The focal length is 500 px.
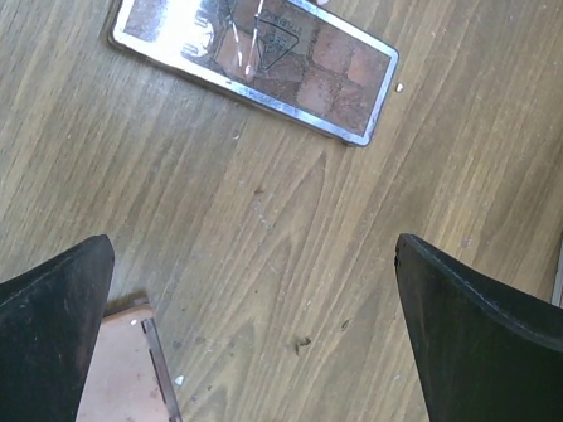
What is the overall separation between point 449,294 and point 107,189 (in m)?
0.149

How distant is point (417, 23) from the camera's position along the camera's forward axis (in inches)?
10.05

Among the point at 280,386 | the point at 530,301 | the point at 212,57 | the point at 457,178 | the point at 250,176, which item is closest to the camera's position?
the point at 530,301

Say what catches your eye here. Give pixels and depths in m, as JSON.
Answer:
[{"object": "palette", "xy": [253, 30], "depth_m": 0.208}, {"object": "peach compact", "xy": [130, 397], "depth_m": 0.215}]

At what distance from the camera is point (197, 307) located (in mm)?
233

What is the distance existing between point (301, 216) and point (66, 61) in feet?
0.417

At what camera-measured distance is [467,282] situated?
10.3 centimetres

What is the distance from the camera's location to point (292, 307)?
256mm

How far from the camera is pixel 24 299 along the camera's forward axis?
0.098 m

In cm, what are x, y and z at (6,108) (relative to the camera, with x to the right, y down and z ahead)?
(-10.4, -3.9, 18.2)

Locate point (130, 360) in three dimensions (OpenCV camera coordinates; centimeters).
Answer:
(-6.4, 6.3, 21.2)

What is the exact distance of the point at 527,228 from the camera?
12.73 inches

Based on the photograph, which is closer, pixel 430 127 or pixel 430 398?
pixel 430 398

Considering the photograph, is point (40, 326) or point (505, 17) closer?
point (40, 326)

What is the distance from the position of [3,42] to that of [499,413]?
194mm

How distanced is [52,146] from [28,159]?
10mm

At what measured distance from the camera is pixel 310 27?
219mm

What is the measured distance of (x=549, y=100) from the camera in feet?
1.016
